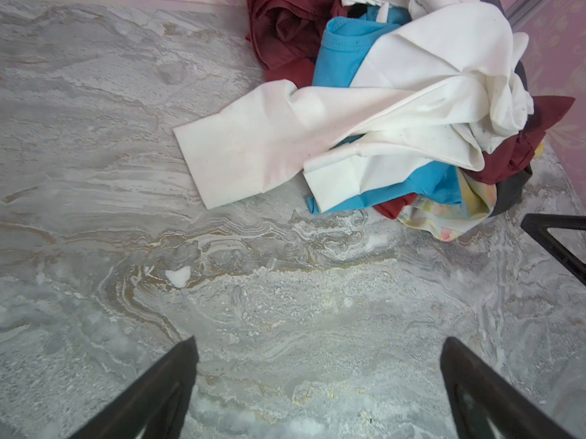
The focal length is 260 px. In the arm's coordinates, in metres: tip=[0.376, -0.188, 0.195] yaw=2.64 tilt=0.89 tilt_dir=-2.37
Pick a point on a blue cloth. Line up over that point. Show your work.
Blue cloth: pixel (351, 34)
Spot straight below the gripper: (252, 328)
Gap right in the image: about 0.069 m
Gap up in the image: about 0.281 m
Image right, in the arm's axes = (cos(yaw), sin(yaw)) = (cos(2.64), sin(2.64)) = (-0.877, 0.481)
Image up, in the arm's axes = (-sin(yaw), cos(yaw)) = (-0.481, -0.877)
Move = gap right * image right + gap up * image up = 0.069 * (-0.877, 0.481) + 0.281 * (-0.481, -0.877) = (-0.196, -0.213) m
New position = tip + move = (0.376, -0.188) + (-0.196, -0.213) = (0.180, -0.401) m
Length of the move = sqrt((-0.196)^2 + (-0.213)^2) = 0.289 m
Lined up to begin with (within 0.02 m)? 0.289 >= 0.02, so no
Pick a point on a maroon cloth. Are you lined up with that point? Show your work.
Maroon cloth: pixel (510, 158)
Spot straight below the gripper: (252, 328)
Gap right in the image: about 0.353 m
Gap up in the image: about 0.214 m
Image right, in the arm's axes = (cos(yaw), sin(yaw)) = (cos(2.64), sin(2.64)) = (-0.877, 0.481)
Image up, in the arm's axes = (-sin(yaw), cos(yaw)) = (-0.481, -0.877)
Move = gap right * image right + gap up * image up = 0.353 * (-0.877, 0.481) + 0.214 * (-0.481, -0.877) = (-0.413, -0.018) m
New position = tip + move = (0.376, -0.188) + (-0.413, -0.018) = (-0.037, -0.206) m
Length of the move = sqrt((-0.413)^2 + (-0.018)^2) = 0.413 m
Lined up (within 0.02 m)? 0.413 >= 0.02, so no
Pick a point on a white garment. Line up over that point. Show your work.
White garment: pixel (248, 146)
Spot straight below the gripper: (252, 328)
Gap right in the image: about -0.022 m
Gap up in the image: about 0.180 m
Image right, in the arm's axes = (cos(yaw), sin(yaw)) = (cos(2.64), sin(2.64)) = (-0.877, 0.481)
Image up, in the arm's axes = (-sin(yaw), cos(yaw)) = (-0.481, -0.877)
Move = gap right * image right + gap up * image up = -0.022 * (-0.877, 0.481) + 0.180 * (-0.481, -0.877) = (-0.067, -0.168) m
New position = tip + move = (0.376, -0.188) + (-0.067, -0.168) = (0.309, -0.356) m
Length of the move = sqrt((-0.067)^2 + (-0.168)^2) = 0.181 m
Lined up to begin with (within 0.02 m)? 0.181 >= 0.02, so no
